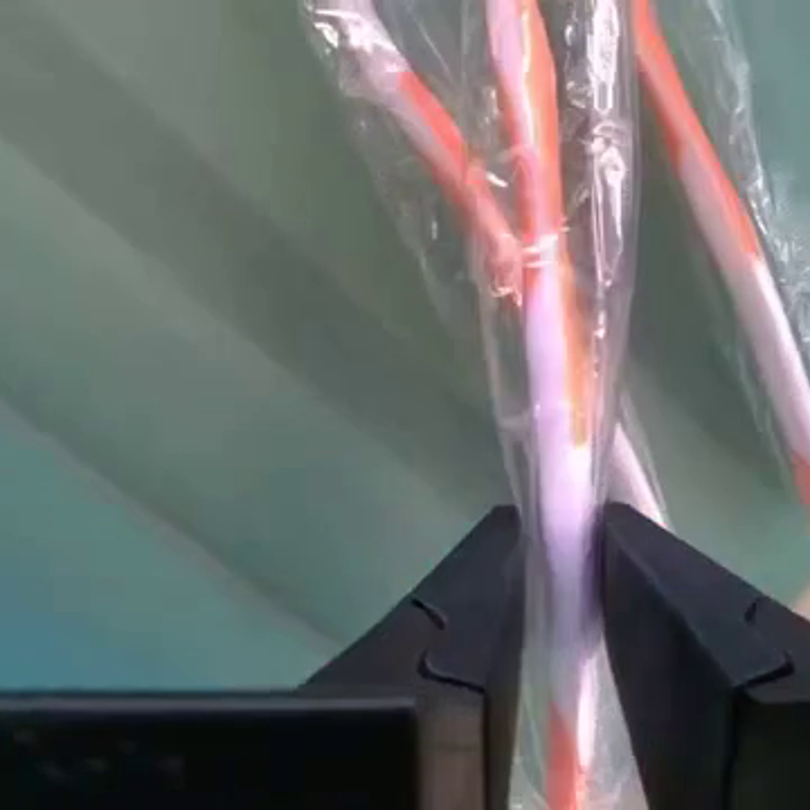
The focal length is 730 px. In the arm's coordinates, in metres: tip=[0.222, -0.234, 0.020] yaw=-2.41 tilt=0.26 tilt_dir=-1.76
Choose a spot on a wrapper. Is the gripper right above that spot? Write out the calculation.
Wrapper: pixel (793, 334)
Spot straight below the gripper: (571, 527)
Error right in the picture ≈ 0.042 m
Error up in the picture ≈ 0.026 m
Picture right, in the arm's axes = (cos(yaw), sin(yaw)) = (cos(-2.41), sin(-2.41)) = (-0.744, -0.668)
Picture up, in the arm's axes = (-sin(yaw), cos(yaw)) = (0.668, -0.744)
Move = error right * picture right + error up * picture up = 0.042 * (-0.744, -0.668) + 0.026 * (0.668, -0.744) = (-0.014, -0.047) m
Target = tip + move = (0.222, -0.234) + (-0.014, -0.047) = (0.208, -0.281) m
Length of the move = sqrt((-0.014)^2 + (-0.047)^2) = 0.049 m
Lined up (within 0.02 m)? 0.049 >= 0.02, so no
